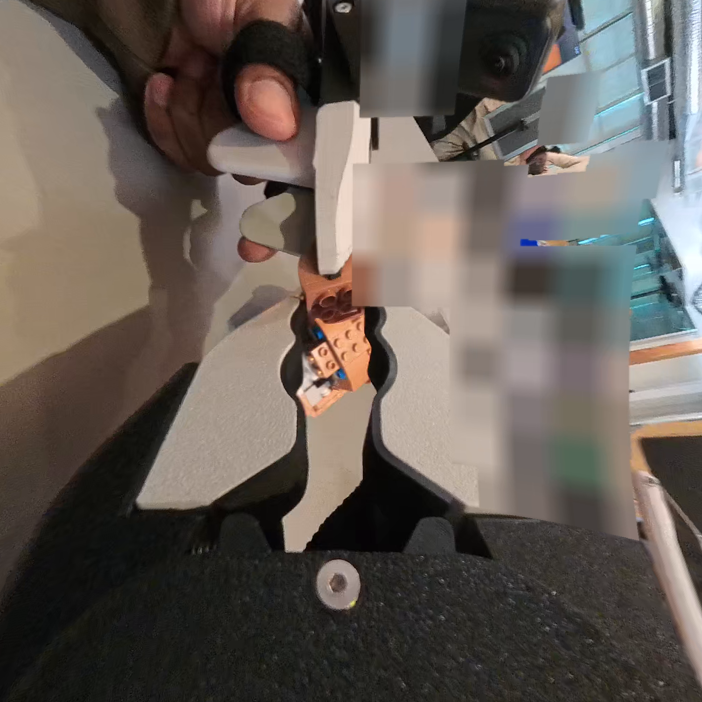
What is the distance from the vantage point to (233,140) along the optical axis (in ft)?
0.426

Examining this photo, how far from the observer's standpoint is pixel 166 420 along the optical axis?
0.077m

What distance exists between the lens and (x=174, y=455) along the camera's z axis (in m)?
0.071

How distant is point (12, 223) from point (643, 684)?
0.659ft

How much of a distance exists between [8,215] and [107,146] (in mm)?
61

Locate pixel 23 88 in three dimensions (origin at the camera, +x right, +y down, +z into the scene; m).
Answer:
(-0.136, -0.109, 0.142)

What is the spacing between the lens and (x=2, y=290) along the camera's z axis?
0.126 meters

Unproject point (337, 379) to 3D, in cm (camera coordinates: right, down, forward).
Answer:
(-0.8, 1.4, 20.8)

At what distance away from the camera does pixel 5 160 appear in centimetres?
13.3

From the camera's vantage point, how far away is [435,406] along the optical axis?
85 millimetres

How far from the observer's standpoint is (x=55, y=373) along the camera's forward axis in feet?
0.444

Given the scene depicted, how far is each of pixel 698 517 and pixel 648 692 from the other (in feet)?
1.888

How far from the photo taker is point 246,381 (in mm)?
88

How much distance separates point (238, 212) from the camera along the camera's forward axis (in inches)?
9.08

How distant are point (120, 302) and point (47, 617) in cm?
13.7

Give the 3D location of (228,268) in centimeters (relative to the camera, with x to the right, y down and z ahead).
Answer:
(-7.2, -4.9, 21.5)

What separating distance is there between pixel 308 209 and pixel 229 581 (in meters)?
0.152
